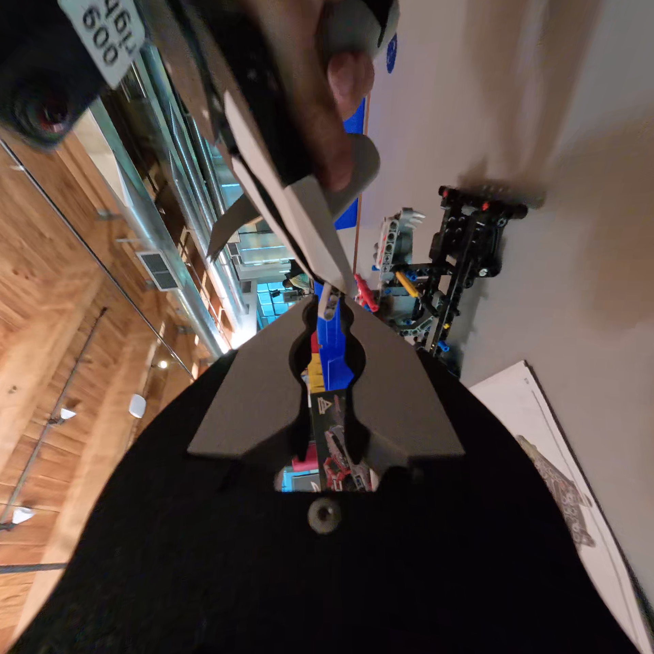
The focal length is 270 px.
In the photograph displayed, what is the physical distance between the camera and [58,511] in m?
2.693

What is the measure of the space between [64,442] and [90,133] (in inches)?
123.21

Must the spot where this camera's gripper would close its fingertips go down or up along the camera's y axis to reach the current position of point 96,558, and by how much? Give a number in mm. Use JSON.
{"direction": "down", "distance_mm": 54}

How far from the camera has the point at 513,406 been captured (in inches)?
7.36

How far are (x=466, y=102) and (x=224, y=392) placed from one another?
25.2 centimetres

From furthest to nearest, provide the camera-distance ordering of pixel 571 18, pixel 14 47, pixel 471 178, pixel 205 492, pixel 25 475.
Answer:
pixel 25 475 > pixel 471 178 > pixel 571 18 > pixel 14 47 > pixel 205 492

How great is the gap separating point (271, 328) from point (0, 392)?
129.84 inches

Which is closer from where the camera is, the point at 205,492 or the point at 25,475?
the point at 205,492

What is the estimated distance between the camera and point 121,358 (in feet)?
12.506

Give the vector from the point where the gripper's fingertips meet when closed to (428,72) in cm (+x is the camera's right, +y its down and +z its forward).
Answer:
(9.0, -21.1, 9.0)

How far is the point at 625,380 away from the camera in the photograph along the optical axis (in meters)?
0.119

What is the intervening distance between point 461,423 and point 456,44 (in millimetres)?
273

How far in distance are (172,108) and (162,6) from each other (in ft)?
22.063

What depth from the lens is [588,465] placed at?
140 mm

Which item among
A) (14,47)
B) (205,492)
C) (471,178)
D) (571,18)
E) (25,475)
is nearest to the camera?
(205,492)

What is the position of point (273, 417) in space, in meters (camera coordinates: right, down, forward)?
(-0.014, 0.024, 0.072)

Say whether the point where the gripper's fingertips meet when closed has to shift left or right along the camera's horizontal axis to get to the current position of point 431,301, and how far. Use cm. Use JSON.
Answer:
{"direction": "right", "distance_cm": 8.8}

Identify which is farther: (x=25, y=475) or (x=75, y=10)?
(x=25, y=475)

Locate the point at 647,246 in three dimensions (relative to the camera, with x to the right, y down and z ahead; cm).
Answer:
(12.3, -3.1, 10.6)

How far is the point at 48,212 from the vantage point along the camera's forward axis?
116.59 inches

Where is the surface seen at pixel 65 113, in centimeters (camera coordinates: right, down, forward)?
(-11.6, -9.5, 12.2)

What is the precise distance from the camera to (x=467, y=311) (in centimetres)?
22.7

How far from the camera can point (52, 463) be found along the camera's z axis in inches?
105.79

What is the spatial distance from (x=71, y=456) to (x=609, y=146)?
13.893ft

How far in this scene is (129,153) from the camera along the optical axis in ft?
13.647

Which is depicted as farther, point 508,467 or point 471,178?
point 471,178

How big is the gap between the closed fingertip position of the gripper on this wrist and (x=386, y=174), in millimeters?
307
